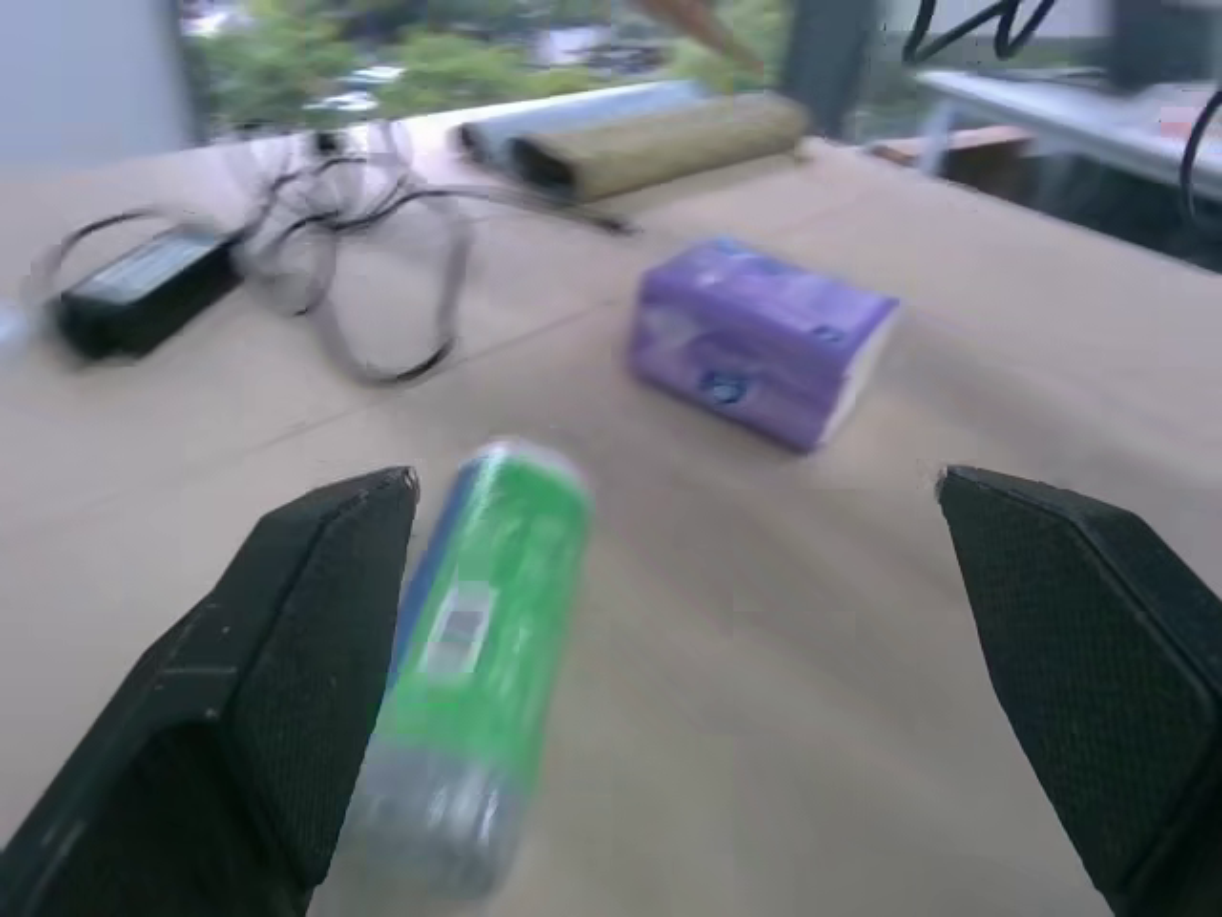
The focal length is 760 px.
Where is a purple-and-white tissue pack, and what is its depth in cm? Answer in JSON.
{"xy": [766, 342], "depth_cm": 33.5}
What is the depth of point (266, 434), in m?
0.327
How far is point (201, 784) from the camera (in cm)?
5.7
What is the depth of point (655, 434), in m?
0.356
